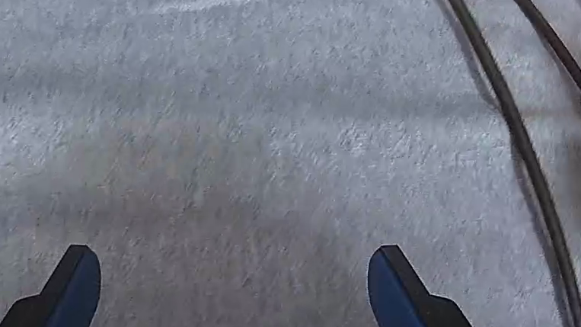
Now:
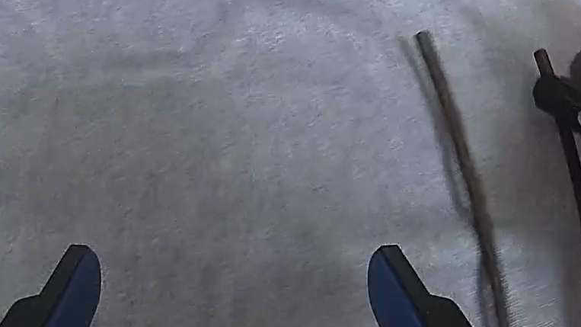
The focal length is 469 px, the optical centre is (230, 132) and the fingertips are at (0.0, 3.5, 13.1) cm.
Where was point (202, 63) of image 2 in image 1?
out of view
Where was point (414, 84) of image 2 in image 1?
[433, 2]
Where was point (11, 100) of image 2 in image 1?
[88, 28]
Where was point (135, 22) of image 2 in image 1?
out of view
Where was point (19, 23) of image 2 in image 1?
out of view
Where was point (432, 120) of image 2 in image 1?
[452, 28]
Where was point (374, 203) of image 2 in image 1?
[405, 91]
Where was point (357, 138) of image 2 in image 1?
[385, 42]
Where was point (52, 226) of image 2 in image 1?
[124, 108]
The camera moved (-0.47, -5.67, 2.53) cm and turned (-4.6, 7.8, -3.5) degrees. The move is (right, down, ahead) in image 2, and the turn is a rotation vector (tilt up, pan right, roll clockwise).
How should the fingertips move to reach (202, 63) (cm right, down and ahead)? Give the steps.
Same point in image 1: out of view, so can't triangulate
Depth: about 18.5 cm
Right of the camera = (x - centre x) * depth / focal length = (202 - 230) * 18.5 / 469 = -1.1 cm
Down from the camera = (y - centre y) * depth / focal length = (63 - 132) * 18.5 / 469 = -2.7 cm
From the fingertips = (right, down, depth) - fingertips = (-1.1, -2.7, 18.5) - (0.0, 3.5, 13.1) = (-1.1, -6.2, 5.4) cm
Would closing now pinch that exact spot? no
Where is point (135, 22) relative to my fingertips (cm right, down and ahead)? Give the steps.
Same point in image 1: out of view, so can't triangulate
Depth: about 18.8 cm
Right of the camera = (x - centre x) * depth / focal length = (135 - 230) * 18.8 / 469 = -3.8 cm
Down from the camera = (y - centre y) * depth / focal length = (22 - 132) * 18.8 / 469 = -4.4 cm
From the fingertips = (right, down, depth) - fingertips = (-3.8, -4.4, 18.8) - (0.0, 3.5, 13.1) = (-3.8, -7.9, 5.7) cm
Would closing now pinch that exact spot? no
